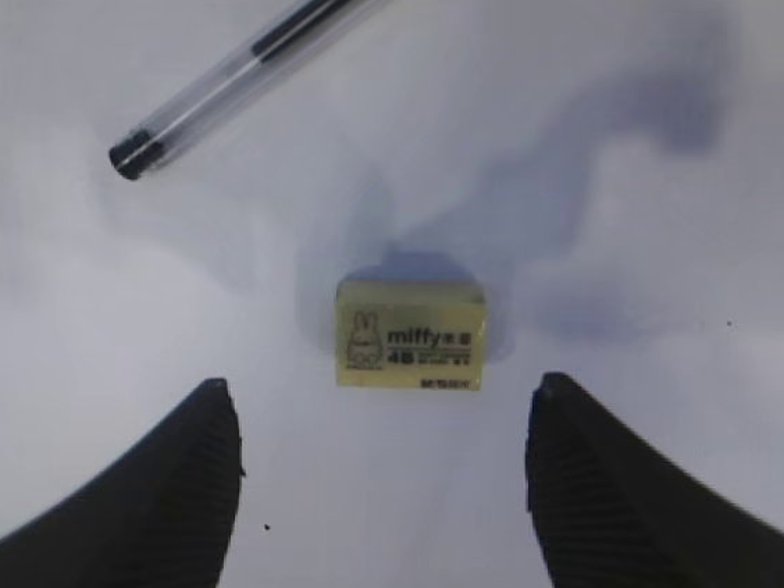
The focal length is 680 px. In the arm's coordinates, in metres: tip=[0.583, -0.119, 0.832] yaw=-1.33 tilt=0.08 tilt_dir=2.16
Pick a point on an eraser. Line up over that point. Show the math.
Eraser: pixel (410, 337)
Going straight down, the gripper lands at: (385, 322)
Gap right in the image ≈ 0.005 m
Gap up in the image ≈ -0.003 m
Image right, in the arm's axes = (cos(yaw), sin(yaw)) = (cos(-1.33), sin(-1.33)) = (0.238, -0.971)
Image up, in the arm's axes = (-sin(yaw), cos(yaw)) = (0.971, 0.238)
Move = gap right · image right + gap up · image up = 0.005 · (0.238, -0.971) + (-0.003) · (0.971, 0.238) = (-0.002, -0.006) m
Goal = tip + move = (0.583, -0.119) + (-0.002, -0.006) = (0.581, -0.125) m
Length of the move = √((-0.002)² + (-0.006)²) = 0.006 m
Lined up before the move (within 0.02 m)? 0.006 < 0.02, so yes
